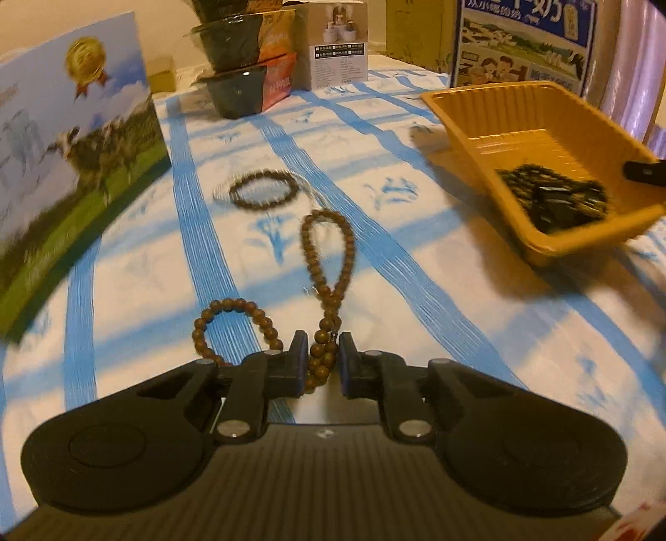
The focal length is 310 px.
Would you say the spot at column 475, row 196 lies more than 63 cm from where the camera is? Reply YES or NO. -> NO
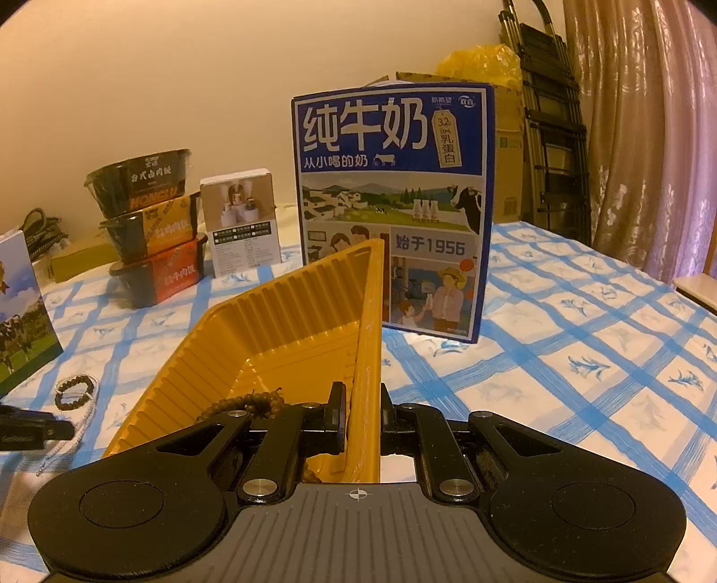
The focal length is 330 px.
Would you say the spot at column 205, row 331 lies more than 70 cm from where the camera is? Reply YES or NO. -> NO
